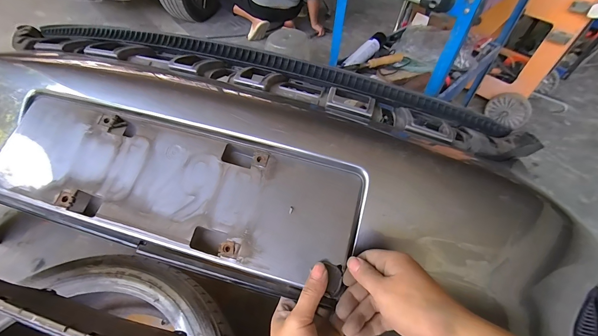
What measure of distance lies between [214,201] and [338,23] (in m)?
0.711

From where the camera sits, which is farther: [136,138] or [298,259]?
[136,138]

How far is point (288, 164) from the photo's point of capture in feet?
1.182

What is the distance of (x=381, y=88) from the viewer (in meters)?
0.489

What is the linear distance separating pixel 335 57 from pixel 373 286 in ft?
2.645

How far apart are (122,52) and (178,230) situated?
1.066ft

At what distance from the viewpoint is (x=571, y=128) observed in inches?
69.76

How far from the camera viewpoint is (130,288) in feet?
2.151

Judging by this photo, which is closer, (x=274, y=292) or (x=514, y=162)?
(x=274, y=292)

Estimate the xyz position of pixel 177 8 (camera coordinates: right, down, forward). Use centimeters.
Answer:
(-82.9, -108.1, 193.7)

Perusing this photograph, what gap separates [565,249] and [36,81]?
45.69 inches

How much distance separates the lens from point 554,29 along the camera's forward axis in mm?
1234

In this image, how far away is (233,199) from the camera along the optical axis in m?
0.350

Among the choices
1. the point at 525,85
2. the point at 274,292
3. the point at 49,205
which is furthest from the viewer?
the point at 525,85

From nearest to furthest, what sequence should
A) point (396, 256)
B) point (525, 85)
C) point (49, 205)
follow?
point (396, 256)
point (49, 205)
point (525, 85)

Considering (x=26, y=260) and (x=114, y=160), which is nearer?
(x=114, y=160)

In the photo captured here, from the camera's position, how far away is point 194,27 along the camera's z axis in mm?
2103

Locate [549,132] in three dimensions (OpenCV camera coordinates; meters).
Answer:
(1.455, -0.204, 1.698)

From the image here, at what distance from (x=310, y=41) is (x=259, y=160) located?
6.275 feet

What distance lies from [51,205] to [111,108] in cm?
14.8

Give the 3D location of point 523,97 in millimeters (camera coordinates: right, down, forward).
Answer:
(1095, -344, 1427)

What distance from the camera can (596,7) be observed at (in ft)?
3.548

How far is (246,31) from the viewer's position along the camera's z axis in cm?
213.9
